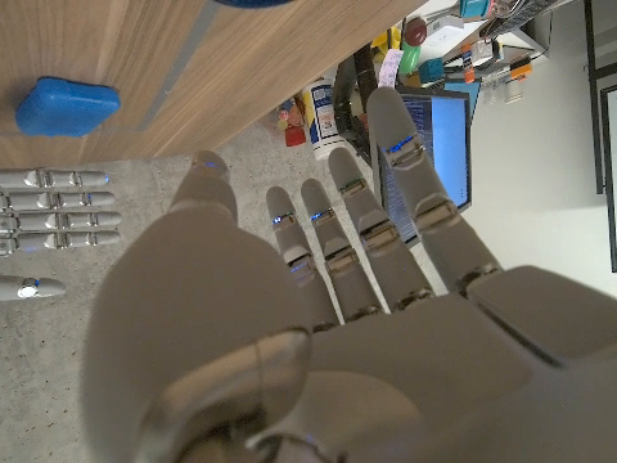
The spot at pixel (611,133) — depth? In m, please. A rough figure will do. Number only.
1.36
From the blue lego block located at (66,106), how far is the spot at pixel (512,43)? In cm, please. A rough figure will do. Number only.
147
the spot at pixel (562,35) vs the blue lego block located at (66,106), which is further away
spot at pixel (562,35)
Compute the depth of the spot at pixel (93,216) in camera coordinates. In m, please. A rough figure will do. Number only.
0.33
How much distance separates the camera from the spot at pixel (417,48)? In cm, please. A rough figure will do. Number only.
77
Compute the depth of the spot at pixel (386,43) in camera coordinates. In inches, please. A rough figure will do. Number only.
25
